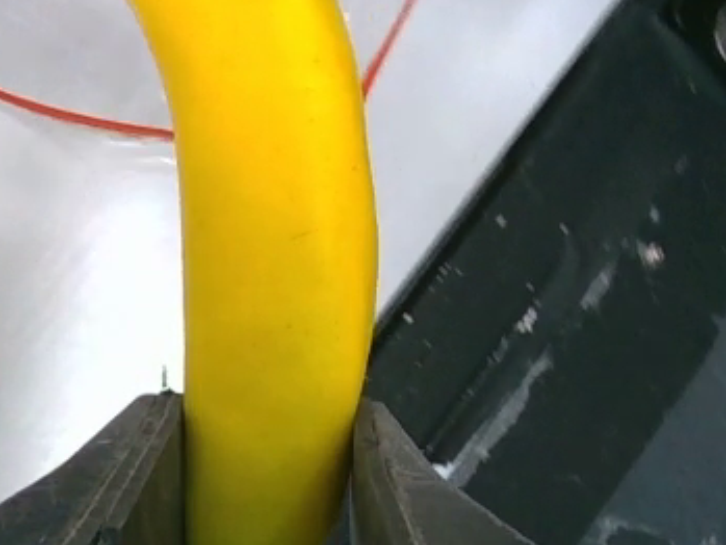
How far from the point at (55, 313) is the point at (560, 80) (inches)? Approx. 9.0 in.
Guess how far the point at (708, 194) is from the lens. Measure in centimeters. Approx. 42.1 cm.
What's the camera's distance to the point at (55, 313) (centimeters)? Approx. 32.2 cm.
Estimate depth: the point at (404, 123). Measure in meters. Approx. 0.368 m.
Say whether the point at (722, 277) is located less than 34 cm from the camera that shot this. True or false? False.
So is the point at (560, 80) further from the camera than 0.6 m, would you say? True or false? False.
